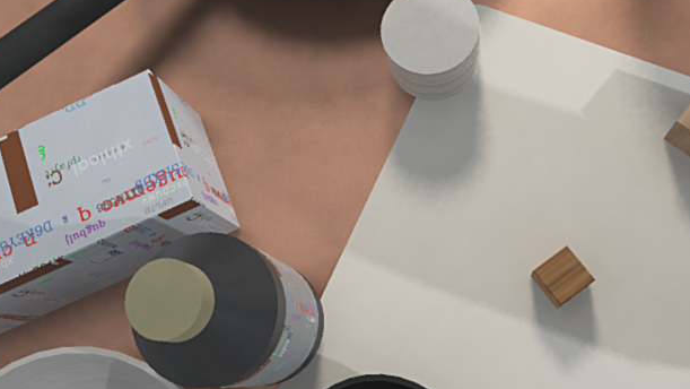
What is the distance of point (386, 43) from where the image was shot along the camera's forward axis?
39.0 cm

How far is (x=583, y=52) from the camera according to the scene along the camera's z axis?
1.346 feet

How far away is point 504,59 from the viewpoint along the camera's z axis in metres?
0.418

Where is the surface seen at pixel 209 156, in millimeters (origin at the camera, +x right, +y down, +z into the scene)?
(-76, -21, 424)

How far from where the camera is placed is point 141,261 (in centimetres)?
41.2

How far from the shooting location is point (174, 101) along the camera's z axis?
1.312 ft

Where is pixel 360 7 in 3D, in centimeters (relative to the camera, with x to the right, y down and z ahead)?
(0.9, -10.9, 44.2)

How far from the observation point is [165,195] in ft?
1.176

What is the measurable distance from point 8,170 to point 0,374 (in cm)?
10.0

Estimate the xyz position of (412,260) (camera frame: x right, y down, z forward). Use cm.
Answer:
(3.6, 3.5, 40.1)

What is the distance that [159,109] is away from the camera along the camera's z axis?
0.369 meters

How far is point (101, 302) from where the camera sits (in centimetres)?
42.9

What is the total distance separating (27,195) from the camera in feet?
1.219
